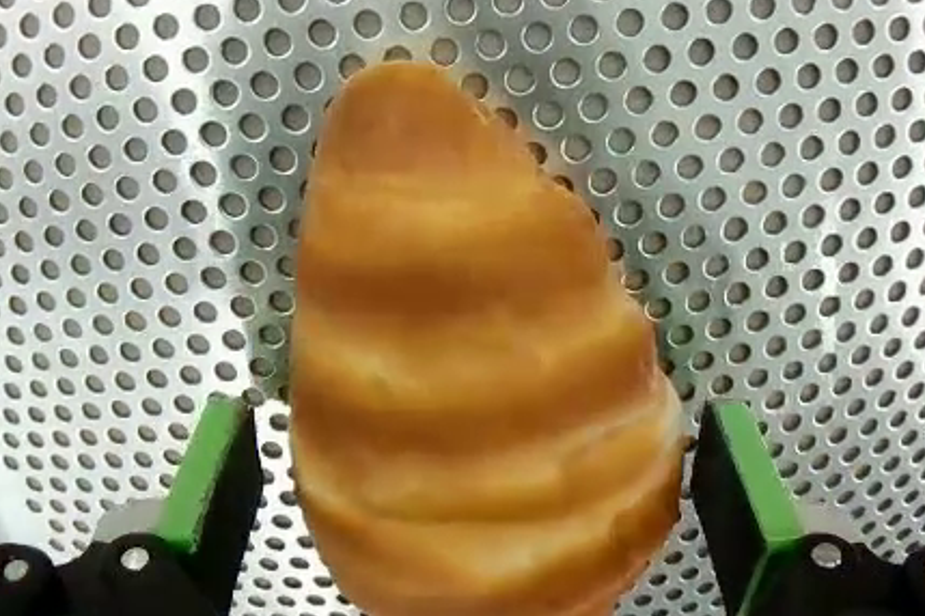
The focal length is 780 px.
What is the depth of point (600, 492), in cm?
11.1
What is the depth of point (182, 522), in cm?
9.9
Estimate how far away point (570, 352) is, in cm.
11.0
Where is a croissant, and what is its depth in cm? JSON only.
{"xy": [490, 444], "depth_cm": 10.7}
